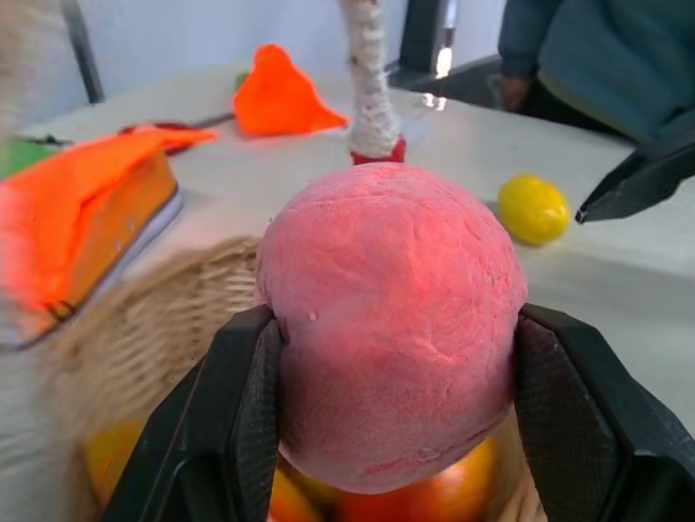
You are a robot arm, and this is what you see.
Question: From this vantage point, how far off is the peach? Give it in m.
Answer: roughly 0.082 meters

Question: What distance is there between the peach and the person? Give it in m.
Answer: roughly 0.754 meters

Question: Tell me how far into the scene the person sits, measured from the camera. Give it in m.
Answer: roughly 0.655 meters

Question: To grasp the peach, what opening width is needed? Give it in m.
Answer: roughly 0.045 meters

